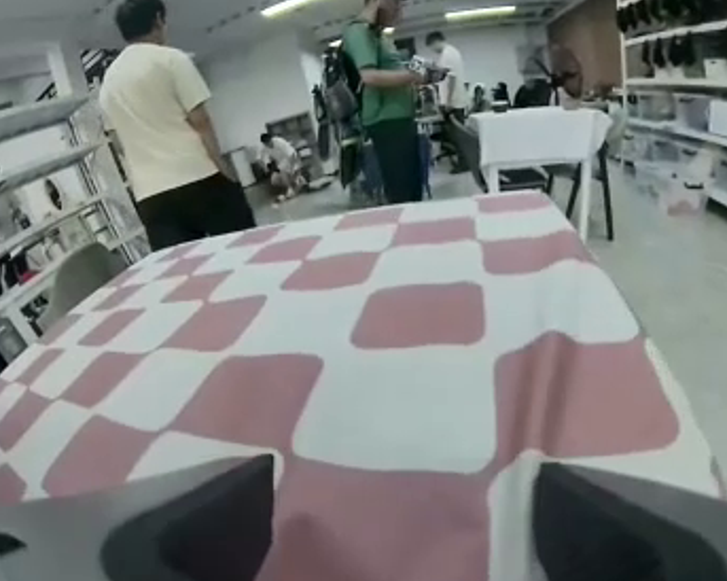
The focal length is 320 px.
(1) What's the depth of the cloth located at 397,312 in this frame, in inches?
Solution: roughly 8.9 inches
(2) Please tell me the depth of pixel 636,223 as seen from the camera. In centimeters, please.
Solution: roughly 179.7 centimeters
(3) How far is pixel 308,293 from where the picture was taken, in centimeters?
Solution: roughly 28.1 centimeters
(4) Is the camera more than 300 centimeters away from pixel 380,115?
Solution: no
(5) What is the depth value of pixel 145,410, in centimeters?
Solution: roughly 19.9 centimeters
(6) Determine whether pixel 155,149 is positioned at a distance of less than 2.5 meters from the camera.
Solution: yes
